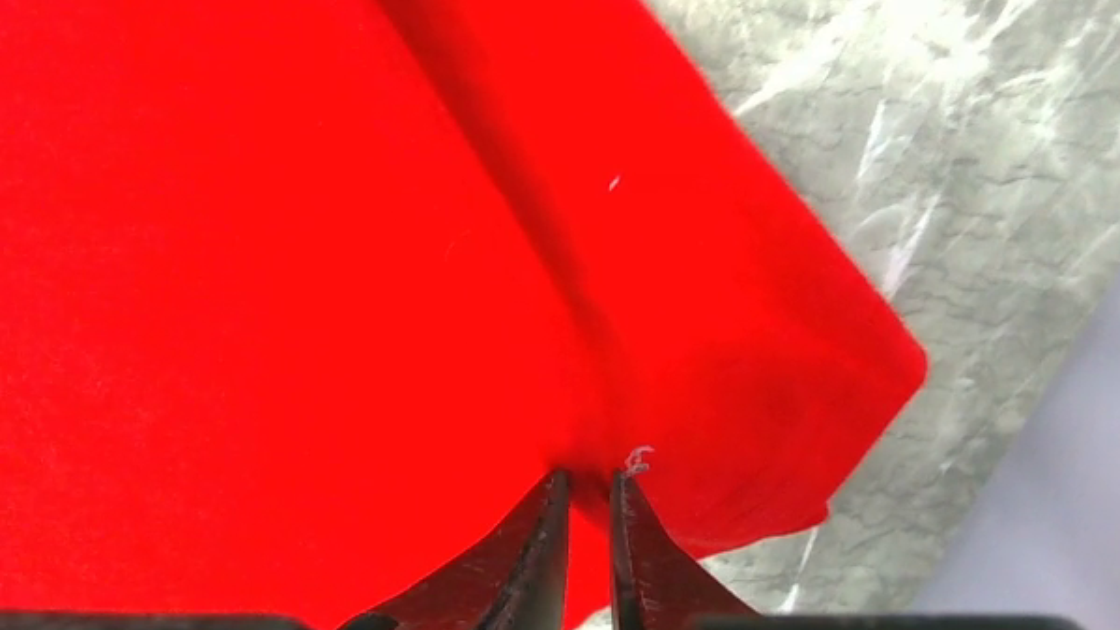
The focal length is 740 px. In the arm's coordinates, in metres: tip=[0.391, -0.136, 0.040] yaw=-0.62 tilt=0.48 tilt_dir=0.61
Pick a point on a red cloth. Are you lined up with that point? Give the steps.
Red cloth: pixel (384, 236)
Spot straight below the gripper: (574, 443)
Offset right in the picture: about -0.037 m
Offset up in the picture: about 0.048 m
Picture right, in the arm's axes = (cos(yaw), sin(yaw)) = (cos(-0.62), sin(-0.62)) = (0.814, -0.581)
Picture up, in the arm's axes = (-sin(yaw), cos(yaw)) = (0.581, 0.814)
Move = offset right * picture right + offset up * picture up = -0.037 * (0.814, -0.581) + 0.048 * (0.581, 0.814) = (-0.002, 0.061) m
New position = tip + move = (0.391, -0.136) + (-0.002, 0.061) = (0.389, -0.075) m
Length of the move = sqrt((-0.002)^2 + 0.061^2) = 0.061 m
Lined up (within 0.02 m)? 0.061 >= 0.02, so no
